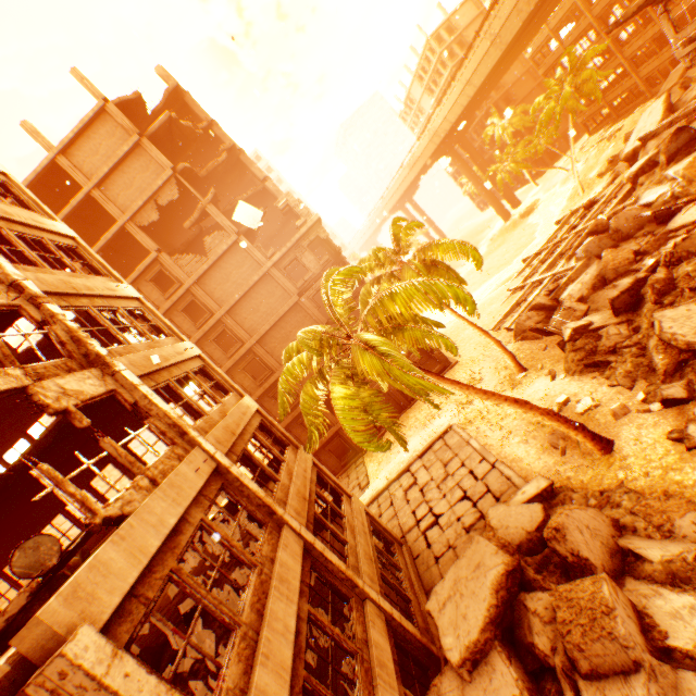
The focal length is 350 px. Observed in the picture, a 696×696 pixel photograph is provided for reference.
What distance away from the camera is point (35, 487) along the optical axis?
35.7ft

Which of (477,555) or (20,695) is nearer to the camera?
(477,555)

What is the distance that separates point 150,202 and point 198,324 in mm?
9282

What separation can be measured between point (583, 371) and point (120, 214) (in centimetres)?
3009

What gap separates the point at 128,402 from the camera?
8109mm

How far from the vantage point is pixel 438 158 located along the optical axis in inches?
2365

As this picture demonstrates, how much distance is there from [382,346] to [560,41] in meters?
60.2

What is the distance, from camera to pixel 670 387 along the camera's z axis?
34.7 feet

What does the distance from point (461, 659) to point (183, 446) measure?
8035 millimetres

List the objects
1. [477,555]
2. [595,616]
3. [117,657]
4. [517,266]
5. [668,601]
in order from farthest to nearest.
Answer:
[517,266] → [477,555] → [668,601] → [595,616] → [117,657]

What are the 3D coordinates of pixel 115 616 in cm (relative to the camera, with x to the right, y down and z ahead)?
(-302, 349, 453)

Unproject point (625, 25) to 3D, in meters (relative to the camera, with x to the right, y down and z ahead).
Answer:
(31.31, -36.34, 39.22)

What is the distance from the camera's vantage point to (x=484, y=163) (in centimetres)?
6116

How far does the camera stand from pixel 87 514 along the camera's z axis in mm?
5348

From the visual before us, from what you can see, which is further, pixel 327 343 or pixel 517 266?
pixel 517 266

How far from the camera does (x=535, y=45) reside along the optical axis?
48281mm

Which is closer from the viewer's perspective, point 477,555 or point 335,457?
point 477,555

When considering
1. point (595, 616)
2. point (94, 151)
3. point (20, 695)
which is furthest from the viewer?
point (94, 151)

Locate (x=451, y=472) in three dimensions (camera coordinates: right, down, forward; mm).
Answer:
(4929, 5909, 16516)

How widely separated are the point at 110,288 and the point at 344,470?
846 inches

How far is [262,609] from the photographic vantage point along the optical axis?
21.2ft

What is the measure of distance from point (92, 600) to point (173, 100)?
35022 mm

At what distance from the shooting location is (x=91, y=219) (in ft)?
87.8
